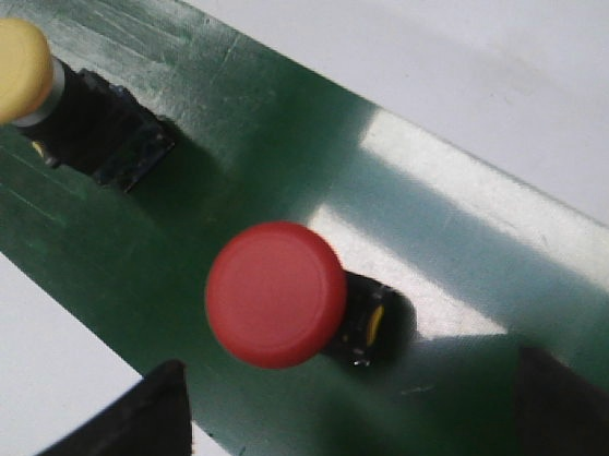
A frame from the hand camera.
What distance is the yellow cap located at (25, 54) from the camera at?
Approximately 16.7 cm
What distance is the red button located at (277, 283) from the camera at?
Approximately 13.0 cm
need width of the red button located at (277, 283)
Approximately 3.5 cm
